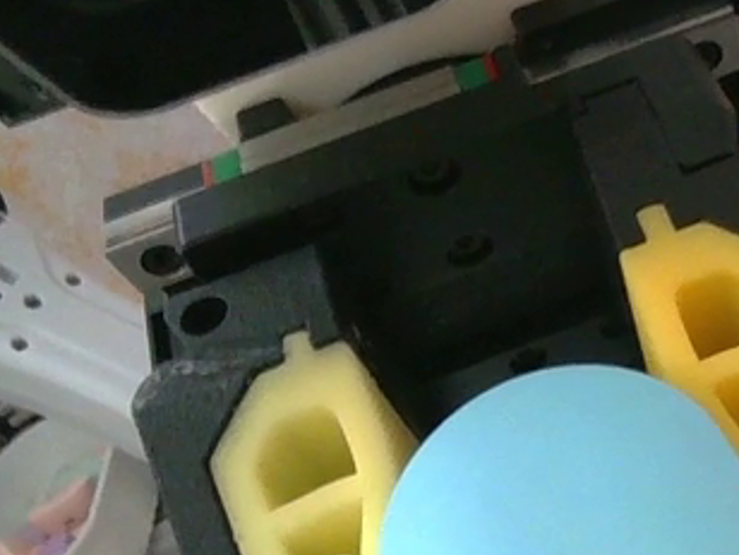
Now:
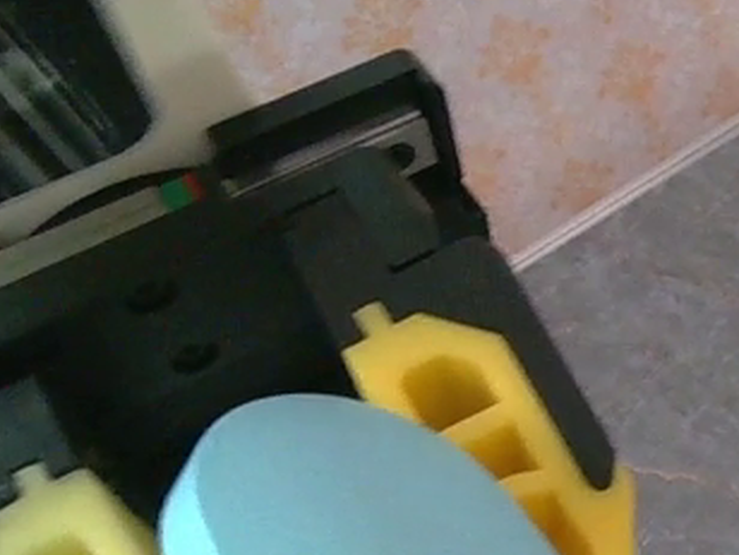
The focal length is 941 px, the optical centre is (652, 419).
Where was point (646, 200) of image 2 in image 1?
out of view
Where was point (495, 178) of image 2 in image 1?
out of view
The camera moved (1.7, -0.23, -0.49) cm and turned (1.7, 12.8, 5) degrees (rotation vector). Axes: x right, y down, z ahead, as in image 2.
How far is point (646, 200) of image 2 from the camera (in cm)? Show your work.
Match in image 1: out of view, so can't triangulate
Depth ≈ 66.3 cm
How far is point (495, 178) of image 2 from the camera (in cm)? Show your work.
Match in image 1: out of view, so can't triangulate
Depth ≈ 71.3 cm
